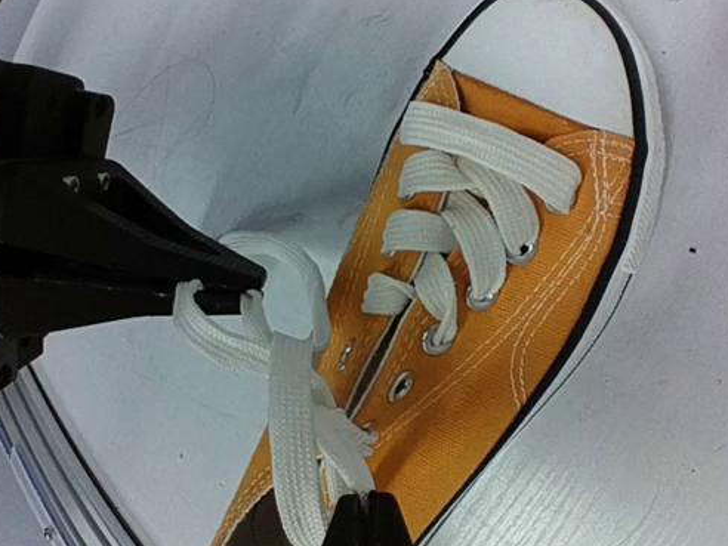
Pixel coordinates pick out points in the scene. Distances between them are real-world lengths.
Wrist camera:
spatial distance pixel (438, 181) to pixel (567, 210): 1.4 in
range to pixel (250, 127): 9.5 in
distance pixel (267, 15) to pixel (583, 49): 7.2 in
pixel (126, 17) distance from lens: 12.9 in
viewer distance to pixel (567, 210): 4.9 in
